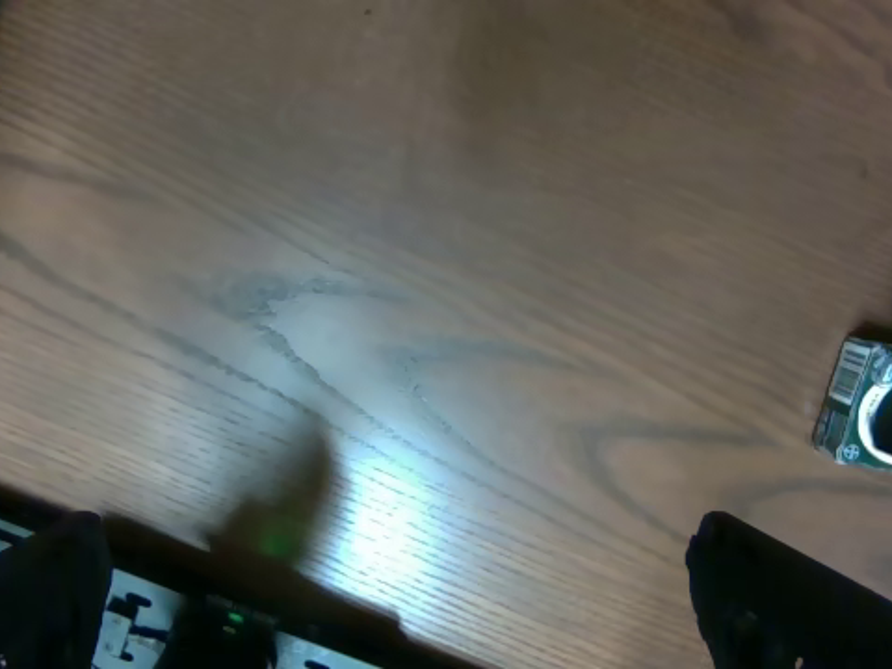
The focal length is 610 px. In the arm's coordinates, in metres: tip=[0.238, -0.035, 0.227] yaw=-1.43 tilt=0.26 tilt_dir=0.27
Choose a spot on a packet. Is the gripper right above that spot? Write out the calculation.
Packet: at (891, 404)
Where the gripper would land: (404, 312)
Error right in the picture ≈ 0.246 m
Error up in the picture ≈ -0.037 m
Picture right, in the arm's axes = (cos(yaw), sin(yaw)) = (cos(-1.43), sin(-1.43)) = (0.140, -0.990)
Picture up, in the arm's axes = (-sin(yaw), cos(yaw)) = (0.990, 0.140)
Move = error right · picture right + error up · picture up = 0.246 · (0.140, -0.990) + (-0.037) · (0.990, 0.140) = (-0.002, -0.249) m
Goal = tip + move = (0.238, -0.035) + (-0.002, -0.249) = (0.236, -0.284) m
Length of the move = √((-0.002)² + (-0.249)²) = 0.249 m
Lined up (within 0.02 m)? 0.249 ≥ 0.02, so no
